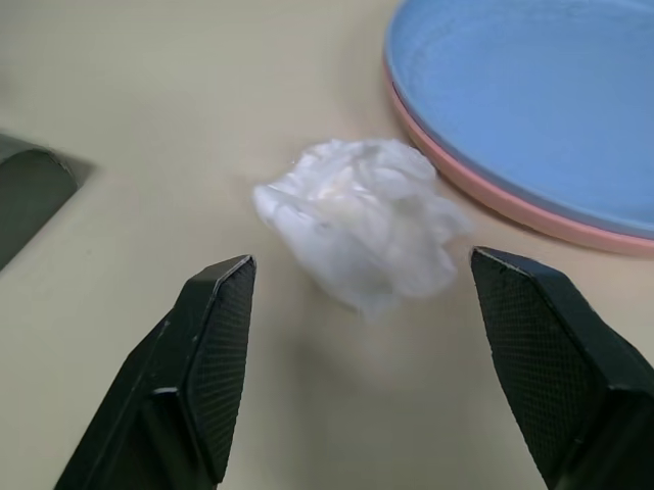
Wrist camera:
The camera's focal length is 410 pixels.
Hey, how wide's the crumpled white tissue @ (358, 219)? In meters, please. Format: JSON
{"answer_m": 0.063}
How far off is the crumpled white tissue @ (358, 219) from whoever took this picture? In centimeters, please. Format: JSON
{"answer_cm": 15.2}
